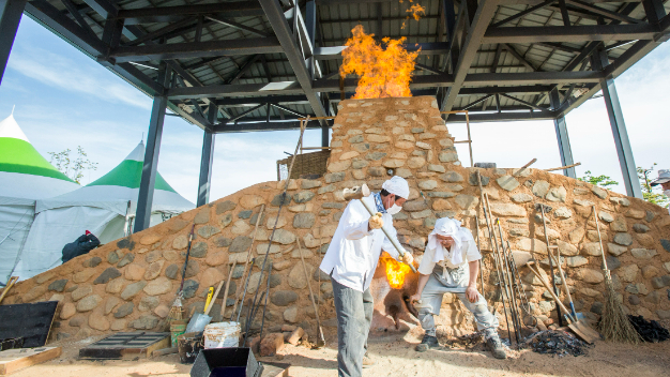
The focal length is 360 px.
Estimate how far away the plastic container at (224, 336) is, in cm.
344.1
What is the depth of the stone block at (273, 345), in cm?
361.5
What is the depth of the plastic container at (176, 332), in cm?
399.0
